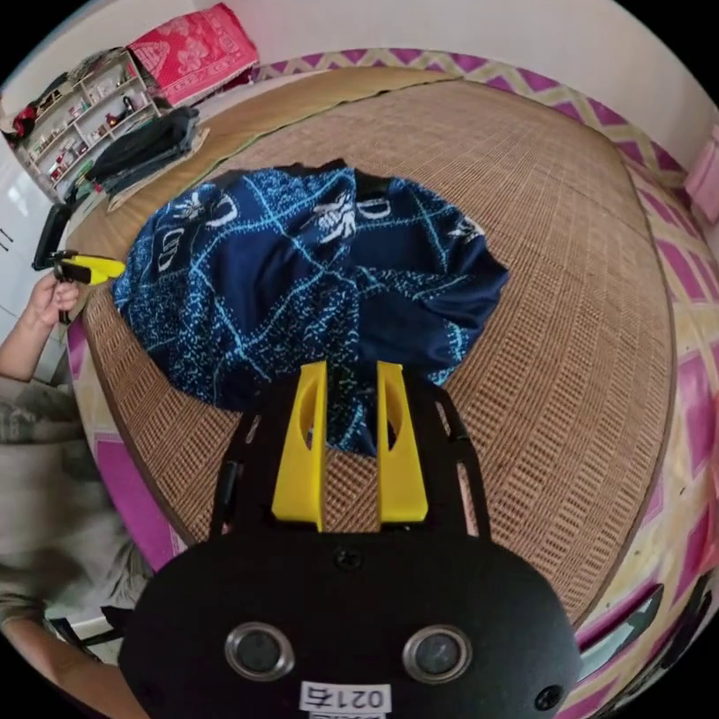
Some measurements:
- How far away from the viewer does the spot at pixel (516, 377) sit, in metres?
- 0.187 metres
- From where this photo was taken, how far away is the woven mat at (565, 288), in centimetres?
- 21.4 centimetres
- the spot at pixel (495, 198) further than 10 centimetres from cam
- Yep
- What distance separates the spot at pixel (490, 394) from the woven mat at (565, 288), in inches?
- 6.5 inches
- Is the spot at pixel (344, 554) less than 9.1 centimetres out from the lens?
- Yep
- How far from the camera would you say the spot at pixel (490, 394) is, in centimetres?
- 18.6 centimetres
